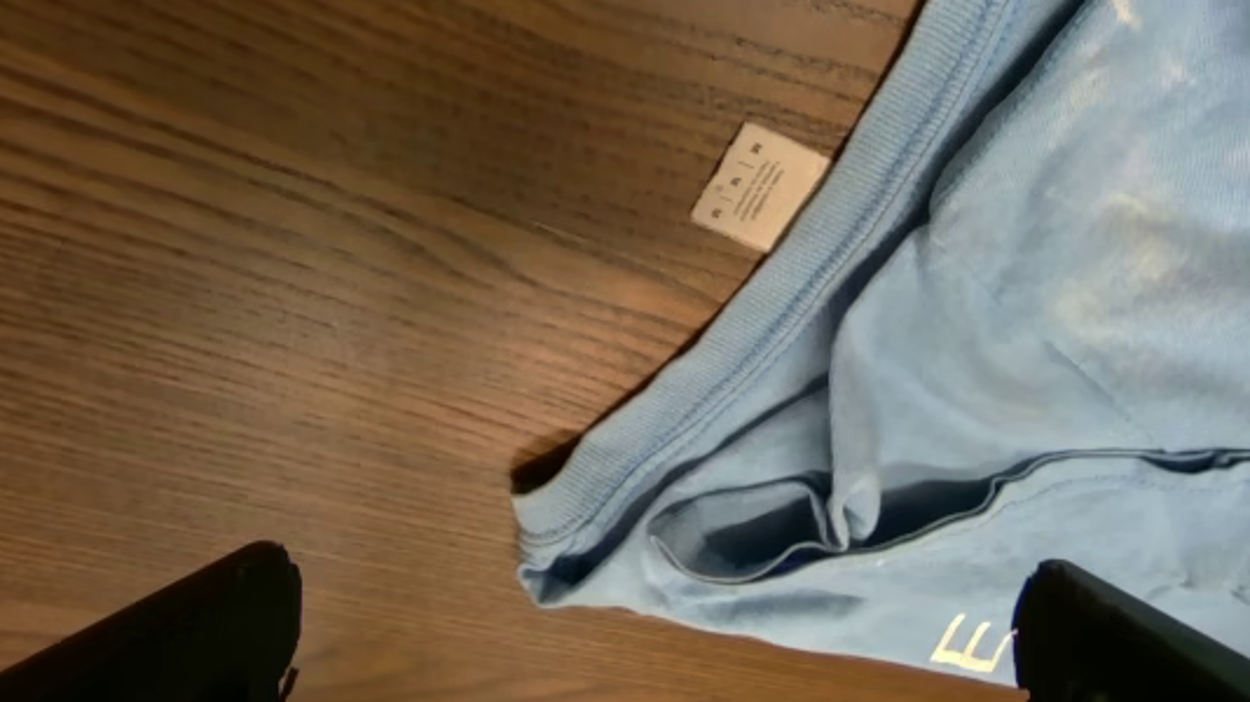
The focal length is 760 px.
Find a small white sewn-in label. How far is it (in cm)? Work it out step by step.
Location: (761, 186)
Endpoints: (731, 238), (787, 141)
Span in the image = sqrt((787 - 731)^2 + (238 - 141)^2) = 112 px
True span ≈ 2.6 cm
Distance = focal length * true span / span in the image = 760 * 2.6 / 112 = 17.6 cm
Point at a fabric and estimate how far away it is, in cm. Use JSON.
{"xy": [1052, 359], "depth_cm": 20.2}
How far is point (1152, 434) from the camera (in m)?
0.222
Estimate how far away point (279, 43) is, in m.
0.145
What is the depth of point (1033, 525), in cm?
23.5
